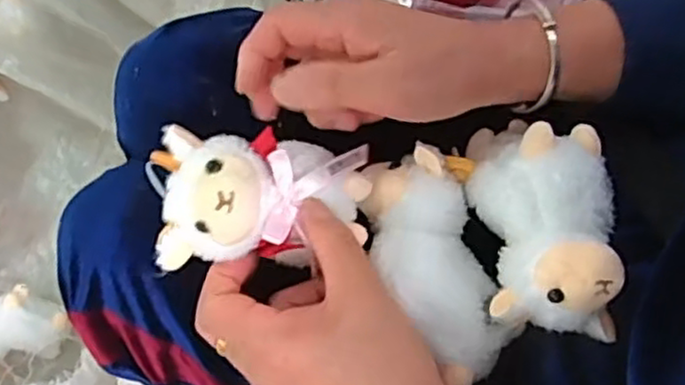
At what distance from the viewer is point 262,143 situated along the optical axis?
1.186ft

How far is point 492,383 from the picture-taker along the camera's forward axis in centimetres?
37.8

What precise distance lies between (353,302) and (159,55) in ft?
0.640

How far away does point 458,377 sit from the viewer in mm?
373

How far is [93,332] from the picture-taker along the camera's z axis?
1.360ft

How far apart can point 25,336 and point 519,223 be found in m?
0.634

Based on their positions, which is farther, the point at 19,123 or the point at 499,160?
the point at 19,123

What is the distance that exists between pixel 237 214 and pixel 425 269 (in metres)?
0.104

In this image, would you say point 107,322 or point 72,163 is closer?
point 107,322

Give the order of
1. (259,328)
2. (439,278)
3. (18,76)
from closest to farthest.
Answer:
(259,328), (439,278), (18,76)

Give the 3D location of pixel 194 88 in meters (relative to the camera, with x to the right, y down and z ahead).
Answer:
(-0.087, -0.061, 0.417)

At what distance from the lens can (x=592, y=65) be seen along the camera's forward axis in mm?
377

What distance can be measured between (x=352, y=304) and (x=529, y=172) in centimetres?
11.2

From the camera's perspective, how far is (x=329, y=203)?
1.230 ft

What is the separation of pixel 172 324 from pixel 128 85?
0.150 meters

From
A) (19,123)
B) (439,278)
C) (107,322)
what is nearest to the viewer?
(439,278)

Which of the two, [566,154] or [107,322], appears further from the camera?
[107,322]

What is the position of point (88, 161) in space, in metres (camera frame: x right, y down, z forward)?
(-0.305, -0.038, 0.854)

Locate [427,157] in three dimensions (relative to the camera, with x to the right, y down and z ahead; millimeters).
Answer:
(46, -19, 389)

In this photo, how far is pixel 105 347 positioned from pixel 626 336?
0.290 meters

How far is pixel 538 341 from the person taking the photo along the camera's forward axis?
37.8cm

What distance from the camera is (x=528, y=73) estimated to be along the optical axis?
0.375 meters

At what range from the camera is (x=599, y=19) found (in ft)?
1.233
